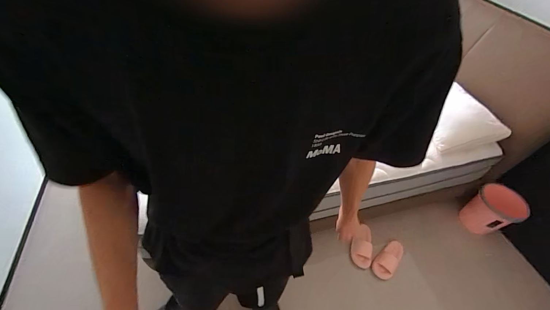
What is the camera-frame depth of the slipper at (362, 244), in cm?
149.4
